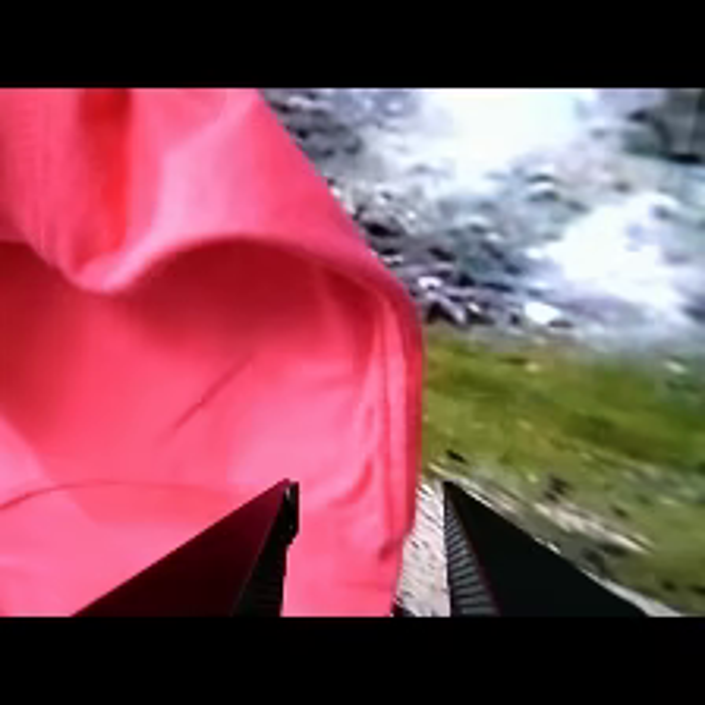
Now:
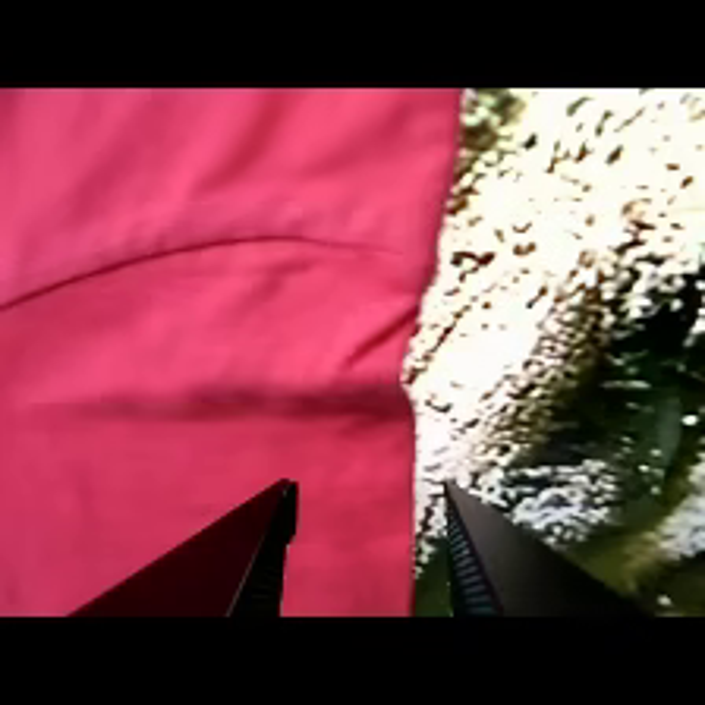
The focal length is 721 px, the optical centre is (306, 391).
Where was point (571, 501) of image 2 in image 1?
out of view
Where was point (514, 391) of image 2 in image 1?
out of view
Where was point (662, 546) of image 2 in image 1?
out of view
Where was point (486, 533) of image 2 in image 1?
on the gripper
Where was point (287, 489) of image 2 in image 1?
on the gripper
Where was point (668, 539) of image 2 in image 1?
out of view
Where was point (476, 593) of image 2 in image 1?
on the gripper
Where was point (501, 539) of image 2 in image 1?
on the gripper
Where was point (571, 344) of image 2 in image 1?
out of view
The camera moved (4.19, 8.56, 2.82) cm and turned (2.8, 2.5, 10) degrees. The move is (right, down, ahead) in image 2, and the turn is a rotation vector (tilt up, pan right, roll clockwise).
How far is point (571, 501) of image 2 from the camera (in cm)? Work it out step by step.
Match in image 1: out of view, so can't triangulate
Depth by eye ~ 17.5 cm
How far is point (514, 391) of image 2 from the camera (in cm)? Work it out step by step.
Match in image 1: out of view, so can't triangulate
Depth by eye ~ 16.5 cm
